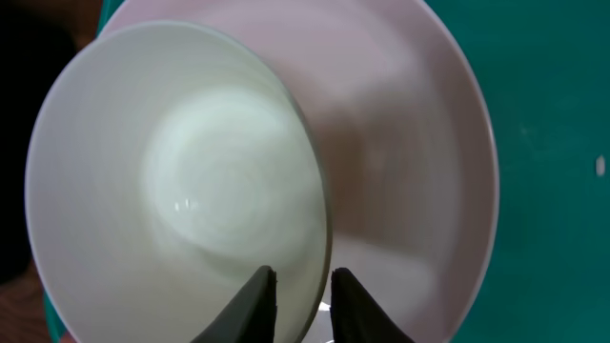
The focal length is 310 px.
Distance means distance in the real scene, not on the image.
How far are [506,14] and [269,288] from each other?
0.399 ft

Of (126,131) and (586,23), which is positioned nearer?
(586,23)

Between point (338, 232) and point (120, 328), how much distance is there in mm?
92

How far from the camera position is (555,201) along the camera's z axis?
106 millimetres

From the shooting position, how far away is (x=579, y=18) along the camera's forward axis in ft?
0.334

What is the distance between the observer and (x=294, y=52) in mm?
133

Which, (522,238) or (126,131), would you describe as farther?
(126,131)

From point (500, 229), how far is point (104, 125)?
16.0cm

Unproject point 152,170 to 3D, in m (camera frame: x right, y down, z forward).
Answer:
(-0.071, 0.000, 0.146)

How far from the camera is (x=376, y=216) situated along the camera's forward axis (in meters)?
0.126

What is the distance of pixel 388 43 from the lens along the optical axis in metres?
0.119

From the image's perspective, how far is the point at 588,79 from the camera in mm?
102

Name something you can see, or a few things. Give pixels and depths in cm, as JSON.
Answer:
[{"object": "plate", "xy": [410, 143], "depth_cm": 11.9}, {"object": "bowl", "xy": [182, 191], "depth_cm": 14.8}]

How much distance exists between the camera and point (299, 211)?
132mm

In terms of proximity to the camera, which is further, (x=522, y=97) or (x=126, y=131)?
(x=126, y=131)

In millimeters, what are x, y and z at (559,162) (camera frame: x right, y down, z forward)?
(88, -3, 105)

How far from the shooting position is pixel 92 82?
11.3 cm

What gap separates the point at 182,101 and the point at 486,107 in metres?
0.121
